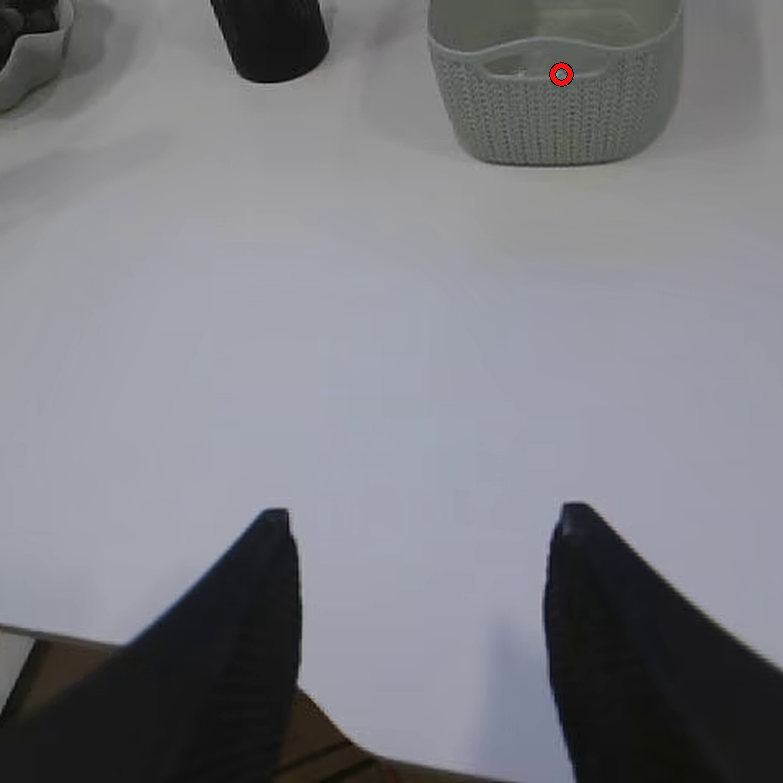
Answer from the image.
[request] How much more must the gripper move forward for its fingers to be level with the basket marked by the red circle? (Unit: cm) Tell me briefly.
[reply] 37.5 cm in the pointing direction.
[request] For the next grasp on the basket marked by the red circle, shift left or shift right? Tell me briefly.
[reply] From what I can see, right.
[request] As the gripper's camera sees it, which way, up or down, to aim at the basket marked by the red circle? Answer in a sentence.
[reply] Head up to aim at the basket marked by the red circle.
